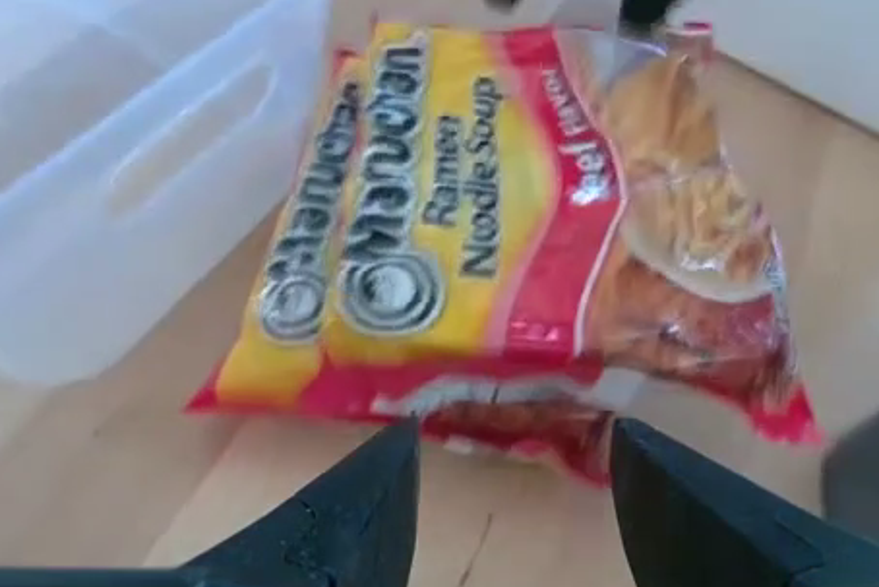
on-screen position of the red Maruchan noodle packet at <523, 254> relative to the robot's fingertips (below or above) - above
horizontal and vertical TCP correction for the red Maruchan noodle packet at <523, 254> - right: 1 centimeter, up: 2 centimeters
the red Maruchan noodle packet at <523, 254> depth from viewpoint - 15 centimeters
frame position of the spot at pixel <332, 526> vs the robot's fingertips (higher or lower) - lower
